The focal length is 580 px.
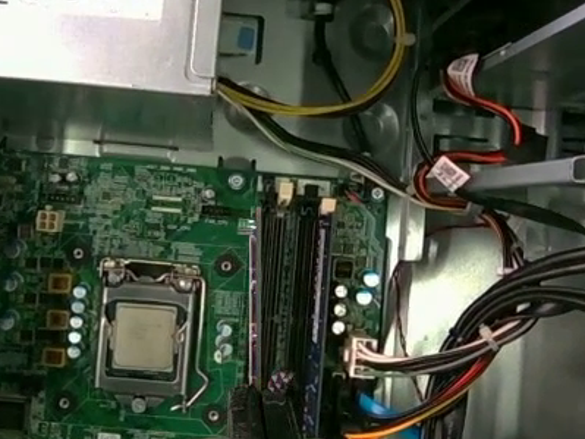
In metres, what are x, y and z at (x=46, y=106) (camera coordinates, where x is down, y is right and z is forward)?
(-0.039, -0.086, 0.192)

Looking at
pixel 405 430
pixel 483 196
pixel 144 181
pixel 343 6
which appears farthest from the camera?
pixel 343 6

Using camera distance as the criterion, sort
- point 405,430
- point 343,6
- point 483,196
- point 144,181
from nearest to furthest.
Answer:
point 483,196 < point 405,430 < point 144,181 < point 343,6

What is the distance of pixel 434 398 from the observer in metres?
0.258

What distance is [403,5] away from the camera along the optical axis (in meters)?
0.310

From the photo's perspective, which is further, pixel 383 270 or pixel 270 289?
pixel 383 270

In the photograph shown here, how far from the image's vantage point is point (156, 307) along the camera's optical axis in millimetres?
285

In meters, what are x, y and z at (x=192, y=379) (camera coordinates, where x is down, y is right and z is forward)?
(0.080, -0.050, 0.292)

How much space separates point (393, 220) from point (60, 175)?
174 mm

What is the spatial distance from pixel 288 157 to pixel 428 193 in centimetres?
7.3

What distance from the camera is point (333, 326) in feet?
0.954

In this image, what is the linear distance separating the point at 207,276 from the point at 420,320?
118mm

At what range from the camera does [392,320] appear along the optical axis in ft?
1.044

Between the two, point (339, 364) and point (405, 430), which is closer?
point (405, 430)

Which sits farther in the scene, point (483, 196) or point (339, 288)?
point (339, 288)

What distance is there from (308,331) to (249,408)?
0.516 feet

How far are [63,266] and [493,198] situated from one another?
20.2cm

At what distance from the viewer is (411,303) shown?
32.3 cm

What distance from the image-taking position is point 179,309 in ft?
0.942

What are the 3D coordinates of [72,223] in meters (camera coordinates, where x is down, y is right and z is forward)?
(0.002, -0.111, 0.284)

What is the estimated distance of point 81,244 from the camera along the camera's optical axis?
28.5 centimetres

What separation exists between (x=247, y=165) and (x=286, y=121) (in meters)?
0.031

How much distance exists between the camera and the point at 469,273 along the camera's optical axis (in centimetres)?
32.9
